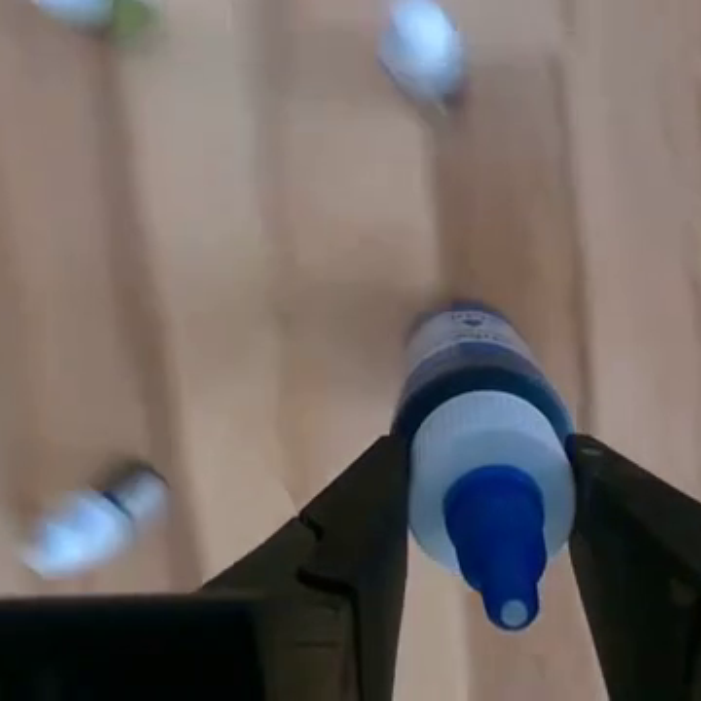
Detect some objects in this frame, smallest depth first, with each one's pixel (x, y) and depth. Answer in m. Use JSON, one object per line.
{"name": "small white bottle", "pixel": [421, 49], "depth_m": 0.138}
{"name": "small white bottle", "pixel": [92, 526], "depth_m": 0.183}

